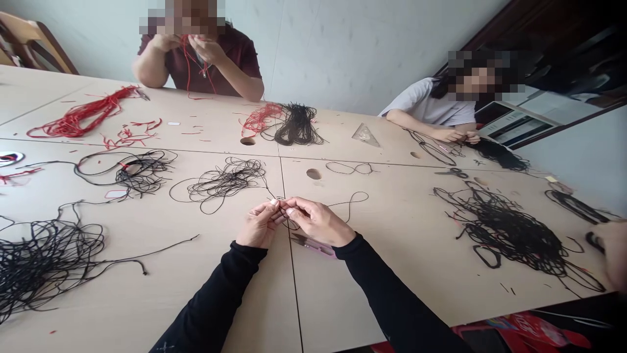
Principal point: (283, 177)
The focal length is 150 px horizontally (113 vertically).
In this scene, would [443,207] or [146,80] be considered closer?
[443,207]

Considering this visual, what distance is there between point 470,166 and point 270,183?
91.4cm

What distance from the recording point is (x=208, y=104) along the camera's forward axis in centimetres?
62.9

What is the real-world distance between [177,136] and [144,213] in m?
0.317

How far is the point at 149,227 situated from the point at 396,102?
129.5 cm

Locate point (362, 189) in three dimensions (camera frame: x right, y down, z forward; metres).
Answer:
(0.234, 0.049, 0.460)

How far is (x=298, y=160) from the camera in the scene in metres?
0.494

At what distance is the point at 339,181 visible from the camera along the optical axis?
46.3 cm

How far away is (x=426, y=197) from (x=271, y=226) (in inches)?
20.35

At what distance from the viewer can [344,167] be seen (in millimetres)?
516

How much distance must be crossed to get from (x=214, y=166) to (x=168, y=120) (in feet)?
1.012

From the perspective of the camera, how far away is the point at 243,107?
0.665 meters

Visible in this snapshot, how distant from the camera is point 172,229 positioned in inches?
11.59

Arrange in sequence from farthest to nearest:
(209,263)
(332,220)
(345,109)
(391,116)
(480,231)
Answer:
(345,109) → (391,116) → (480,231) → (209,263) → (332,220)

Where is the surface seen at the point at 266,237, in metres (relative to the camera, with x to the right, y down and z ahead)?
(-0.032, 0.146, 0.282)

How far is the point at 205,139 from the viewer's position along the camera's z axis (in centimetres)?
48.7

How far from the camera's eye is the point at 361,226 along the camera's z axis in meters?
0.371

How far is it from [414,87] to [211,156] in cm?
112.3

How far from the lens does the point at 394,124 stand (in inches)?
33.28

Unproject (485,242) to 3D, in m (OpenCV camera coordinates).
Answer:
(0.538, 0.230, 0.413)

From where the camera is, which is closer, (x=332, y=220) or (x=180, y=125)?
(x=332, y=220)

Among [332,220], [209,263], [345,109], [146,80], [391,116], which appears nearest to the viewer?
[332,220]

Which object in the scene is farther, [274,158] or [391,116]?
[391,116]
